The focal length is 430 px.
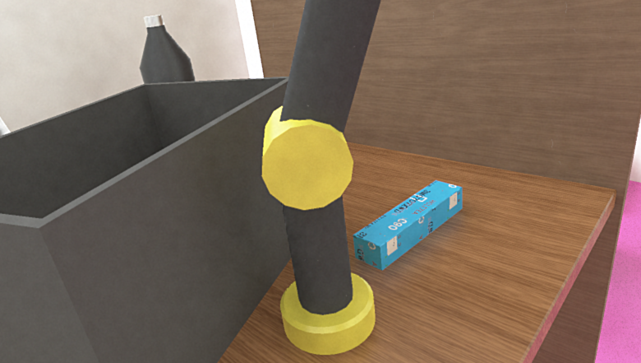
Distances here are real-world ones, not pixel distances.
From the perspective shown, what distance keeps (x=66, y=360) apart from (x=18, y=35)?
0.654 meters

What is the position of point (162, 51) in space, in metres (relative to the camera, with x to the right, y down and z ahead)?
(-0.264, -0.217, 0.716)

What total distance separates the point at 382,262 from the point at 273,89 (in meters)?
0.245

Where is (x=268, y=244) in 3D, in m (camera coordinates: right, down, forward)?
(-0.062, 0.075, 0.518)

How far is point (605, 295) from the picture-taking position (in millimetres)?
711

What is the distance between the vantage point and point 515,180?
0.699m

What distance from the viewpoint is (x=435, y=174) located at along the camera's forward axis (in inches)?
29.61

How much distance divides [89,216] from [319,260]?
7.71 inches

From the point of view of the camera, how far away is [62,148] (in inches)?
20.95

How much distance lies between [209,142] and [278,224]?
17.4cm

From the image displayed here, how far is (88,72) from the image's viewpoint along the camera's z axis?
0.825m

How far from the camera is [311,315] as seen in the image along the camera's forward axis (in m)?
0.426

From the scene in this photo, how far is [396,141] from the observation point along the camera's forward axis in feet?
2.836

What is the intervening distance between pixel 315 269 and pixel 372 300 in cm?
7.9

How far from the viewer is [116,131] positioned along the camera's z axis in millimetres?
607

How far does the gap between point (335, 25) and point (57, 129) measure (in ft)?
1.303

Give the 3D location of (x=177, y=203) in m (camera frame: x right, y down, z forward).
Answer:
(-0.121, 0.019, 0.365)

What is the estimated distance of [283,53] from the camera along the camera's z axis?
0.974m
